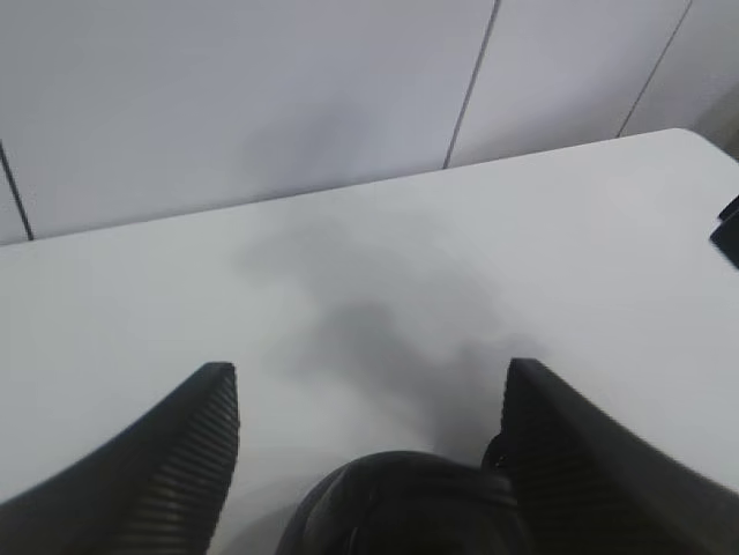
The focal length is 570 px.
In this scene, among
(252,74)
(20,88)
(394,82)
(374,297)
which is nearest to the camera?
(20,88)

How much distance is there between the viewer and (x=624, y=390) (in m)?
0.45

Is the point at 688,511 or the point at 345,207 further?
the point at 345,207

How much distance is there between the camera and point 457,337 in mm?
468

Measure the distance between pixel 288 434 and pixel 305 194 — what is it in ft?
0.84

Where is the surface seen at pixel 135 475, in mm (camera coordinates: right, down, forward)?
(-30, 29, 76)

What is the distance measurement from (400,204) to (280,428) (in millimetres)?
272

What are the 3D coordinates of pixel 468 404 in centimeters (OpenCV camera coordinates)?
(7.5, 11.2, 42.3)

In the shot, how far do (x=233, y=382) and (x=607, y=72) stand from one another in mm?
692

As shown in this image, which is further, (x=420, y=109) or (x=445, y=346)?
(x=420, y=109)

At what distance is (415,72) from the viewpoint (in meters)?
0.53

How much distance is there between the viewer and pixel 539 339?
1.571 ft

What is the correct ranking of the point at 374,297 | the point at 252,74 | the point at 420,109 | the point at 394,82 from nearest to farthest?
the point at 252,74 < the point at 374,297 < the point at 394,82 < the point at 420,109

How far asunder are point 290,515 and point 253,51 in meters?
0.32

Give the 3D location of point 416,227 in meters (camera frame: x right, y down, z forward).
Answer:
(0.048, -0.025, 0.559)

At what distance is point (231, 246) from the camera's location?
502 millimetres

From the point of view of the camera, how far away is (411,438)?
1.299ft

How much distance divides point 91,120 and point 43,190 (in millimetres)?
70

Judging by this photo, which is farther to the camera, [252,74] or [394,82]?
[394,82]

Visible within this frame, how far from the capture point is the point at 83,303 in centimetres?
43.6

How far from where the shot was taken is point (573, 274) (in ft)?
1.78

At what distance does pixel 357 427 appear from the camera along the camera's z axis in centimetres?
39.7
